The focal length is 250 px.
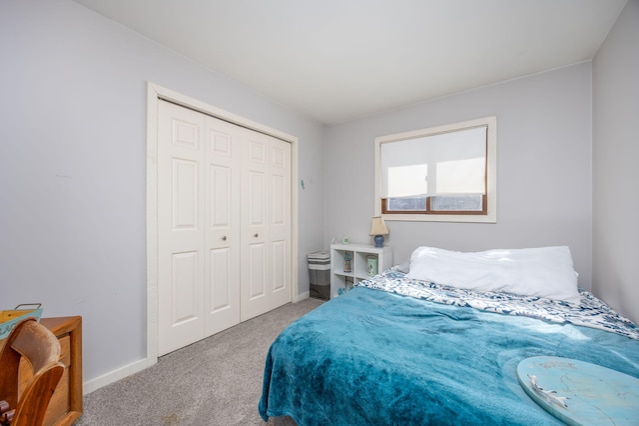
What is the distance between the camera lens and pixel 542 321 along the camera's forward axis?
1.44 m

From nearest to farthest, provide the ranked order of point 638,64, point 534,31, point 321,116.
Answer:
point 638,64, point 534,31, point 321,116

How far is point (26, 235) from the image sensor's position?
1.45 m

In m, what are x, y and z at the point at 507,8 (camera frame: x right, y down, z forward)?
(1.23, -1.33, 1.63)

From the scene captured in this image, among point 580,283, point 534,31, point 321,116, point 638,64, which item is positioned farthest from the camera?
point 321,116

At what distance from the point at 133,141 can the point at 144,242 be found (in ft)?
2.52

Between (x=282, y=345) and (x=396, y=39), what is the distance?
2.27 metres

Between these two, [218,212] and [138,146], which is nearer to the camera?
[138,146]

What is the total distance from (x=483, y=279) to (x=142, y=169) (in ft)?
9.33

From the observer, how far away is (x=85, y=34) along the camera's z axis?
1.65m

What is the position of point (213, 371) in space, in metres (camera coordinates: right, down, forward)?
(-0.79, 1.18, 1.87)

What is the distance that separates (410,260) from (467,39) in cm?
196

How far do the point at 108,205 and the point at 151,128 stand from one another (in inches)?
26.0

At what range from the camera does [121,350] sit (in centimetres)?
180

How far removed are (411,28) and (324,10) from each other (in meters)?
0.66

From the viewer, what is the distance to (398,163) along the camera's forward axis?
317cm

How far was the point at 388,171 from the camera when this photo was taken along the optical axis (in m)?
3.24

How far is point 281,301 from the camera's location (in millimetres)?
3166

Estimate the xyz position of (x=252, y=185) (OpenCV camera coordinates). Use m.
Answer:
(-0.76, -0.31, 2.81)

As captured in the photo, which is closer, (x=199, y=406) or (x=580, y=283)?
(x=199, y=406)

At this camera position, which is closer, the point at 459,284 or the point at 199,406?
the point at 199,406

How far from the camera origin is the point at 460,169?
2756 mm

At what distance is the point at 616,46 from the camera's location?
1.72m
